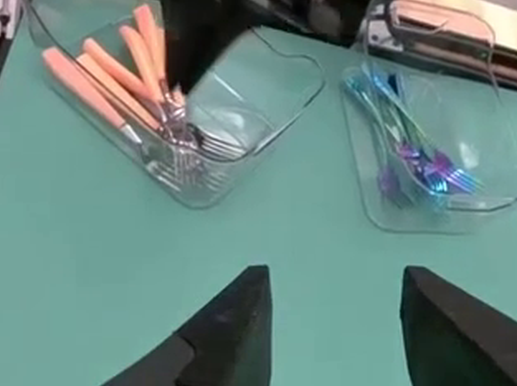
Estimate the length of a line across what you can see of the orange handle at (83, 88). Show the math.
Physical span ~ 11.5 cm
Endpoints: (45, 50), (122, 127)
Span in the image = sqrt((122 - 45)**2 + (127 - 50)**2) = 109 px
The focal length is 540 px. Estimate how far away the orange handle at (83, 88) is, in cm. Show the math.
Distance = focal length * physical span / span in the image = 540 * 11.5 / 109 = 57.0 cm
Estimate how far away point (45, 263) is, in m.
0.46
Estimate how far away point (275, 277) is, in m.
0.52
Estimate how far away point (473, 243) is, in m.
0.61
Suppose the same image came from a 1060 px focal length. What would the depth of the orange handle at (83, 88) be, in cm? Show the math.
Distance = focal length * physical span / span in the image = 1060 * 11.5 / 109 = 111.8 cm
